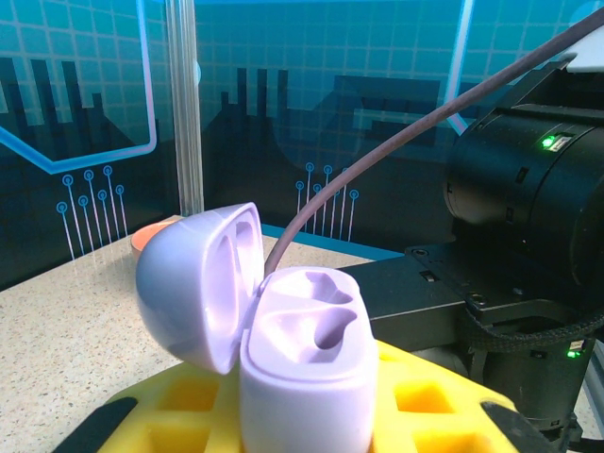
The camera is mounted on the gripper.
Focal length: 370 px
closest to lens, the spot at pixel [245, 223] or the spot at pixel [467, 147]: The spot at pixel [245, 223]
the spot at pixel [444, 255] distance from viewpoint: 16.3 cm
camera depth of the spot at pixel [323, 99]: 65.4 cm
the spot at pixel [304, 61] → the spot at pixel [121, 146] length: 35.7 cm
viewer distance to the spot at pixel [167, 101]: 72.4 cm
